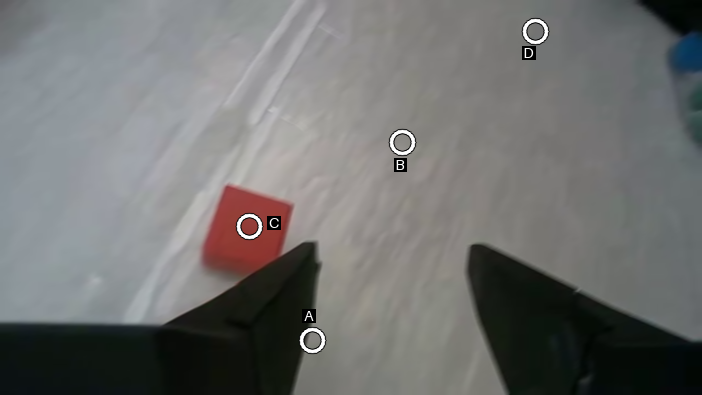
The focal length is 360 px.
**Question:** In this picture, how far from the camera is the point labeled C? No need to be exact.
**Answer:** 143mm

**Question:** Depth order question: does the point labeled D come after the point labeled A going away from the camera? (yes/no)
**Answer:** yes

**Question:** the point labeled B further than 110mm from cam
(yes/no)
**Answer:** yes

